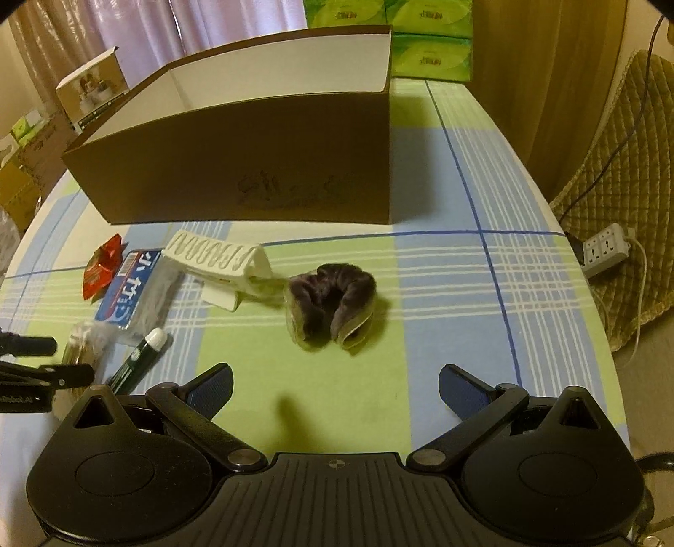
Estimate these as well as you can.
[INFO] pixel column 370, row 370 distance from viewpoint: 19.6 centimeters
[INFO] pixel column 405, row 532 distance from viewpoint: 3.8 centimeters
[INFO] pixel column 426, row 253 distance from viewpoint: 23.9 centimeters
[INFO] pixel column 243, row 363 distance from viewpoint: 20.9 centimeters
